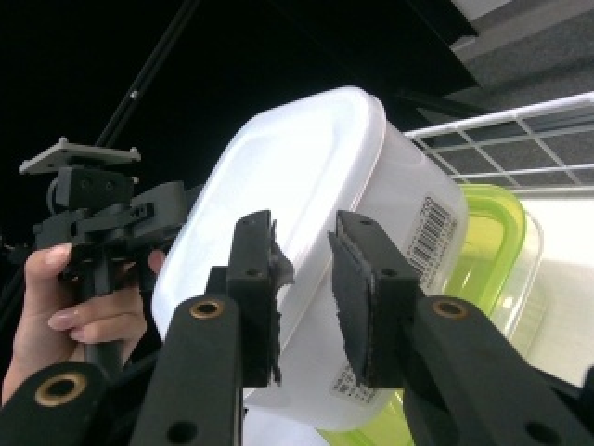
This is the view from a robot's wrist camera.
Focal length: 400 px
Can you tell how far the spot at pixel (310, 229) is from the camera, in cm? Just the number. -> 9.8
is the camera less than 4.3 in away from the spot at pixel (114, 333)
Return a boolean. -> false
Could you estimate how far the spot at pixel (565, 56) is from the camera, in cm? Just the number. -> 132.9
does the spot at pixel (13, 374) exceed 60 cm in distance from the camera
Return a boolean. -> false
